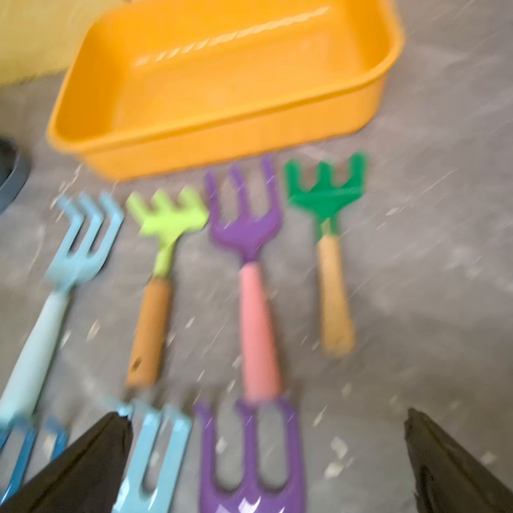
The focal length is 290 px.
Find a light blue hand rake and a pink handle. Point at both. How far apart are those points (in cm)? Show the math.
Light blue hand rake: pixel (74, 267), depth ≈ 29.8 cm
Pink handle: pixel (261, 370), depth ≈ 21.0 cm
Difference across the image ≈ 20.2 cm
Depth difference = 29.8 - 21.0 = 8.8 cm
Distance = sqrt(difference across the image^2 + depth difference^2) = sqrt(20.2^2 + 8.8^2) = 22.0 cm
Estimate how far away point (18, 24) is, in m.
0.484
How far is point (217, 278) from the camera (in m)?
0.268
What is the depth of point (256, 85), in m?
0.361
